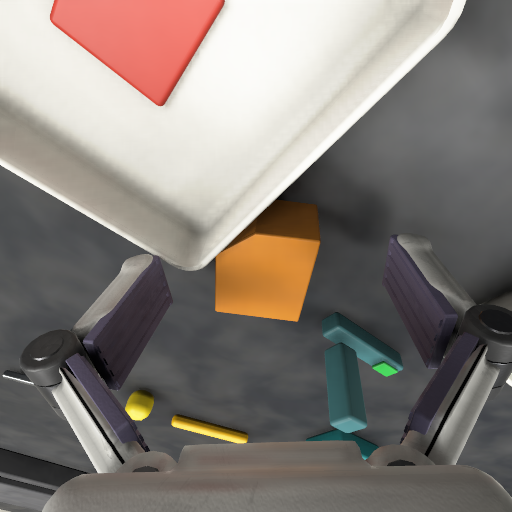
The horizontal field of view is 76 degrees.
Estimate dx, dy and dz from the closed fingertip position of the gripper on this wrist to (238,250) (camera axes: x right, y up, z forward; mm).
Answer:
(-12, 7, -7)

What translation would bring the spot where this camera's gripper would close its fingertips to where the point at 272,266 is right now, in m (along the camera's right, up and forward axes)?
(0.002, 0.000, -0.003)

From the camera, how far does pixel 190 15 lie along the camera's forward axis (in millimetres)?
96

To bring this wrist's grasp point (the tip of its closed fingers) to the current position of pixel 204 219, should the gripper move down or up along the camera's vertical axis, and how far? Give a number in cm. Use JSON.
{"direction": "up", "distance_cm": 2.1}

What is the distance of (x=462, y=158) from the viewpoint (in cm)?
12.3

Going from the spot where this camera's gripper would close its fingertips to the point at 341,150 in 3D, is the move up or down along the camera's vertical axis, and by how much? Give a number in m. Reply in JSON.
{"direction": "up", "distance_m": 0.045}

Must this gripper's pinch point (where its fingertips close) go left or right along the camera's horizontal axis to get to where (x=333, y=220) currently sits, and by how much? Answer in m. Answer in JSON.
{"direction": "right", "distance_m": 0.030}

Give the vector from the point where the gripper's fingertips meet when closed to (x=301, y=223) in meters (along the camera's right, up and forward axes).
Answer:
(0.013, 0.017, -0.006)

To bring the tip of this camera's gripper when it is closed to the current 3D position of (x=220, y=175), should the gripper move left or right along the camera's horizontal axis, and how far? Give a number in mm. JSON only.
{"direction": "left", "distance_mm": 19}

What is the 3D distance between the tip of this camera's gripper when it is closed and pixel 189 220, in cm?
4.2

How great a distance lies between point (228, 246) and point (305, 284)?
3.7 centimetres

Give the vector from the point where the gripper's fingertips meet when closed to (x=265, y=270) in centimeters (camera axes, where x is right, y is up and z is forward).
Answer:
(-0.1, -0.2, -0.1)

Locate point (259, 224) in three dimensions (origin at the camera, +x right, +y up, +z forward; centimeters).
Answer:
(0.1, 1.2, 12.7)

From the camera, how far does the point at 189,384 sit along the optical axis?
26.3 centimetres

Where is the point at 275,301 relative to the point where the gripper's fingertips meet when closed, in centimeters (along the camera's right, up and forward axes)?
(0.4, -1.6, 1.1)

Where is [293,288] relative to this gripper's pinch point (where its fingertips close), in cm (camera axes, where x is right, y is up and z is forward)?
(1.1, -1.0, 0.4)

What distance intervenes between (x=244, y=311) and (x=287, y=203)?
54mm

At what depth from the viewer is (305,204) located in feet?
0.46

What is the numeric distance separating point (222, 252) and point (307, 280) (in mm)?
37

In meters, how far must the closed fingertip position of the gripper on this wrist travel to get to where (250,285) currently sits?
0.01
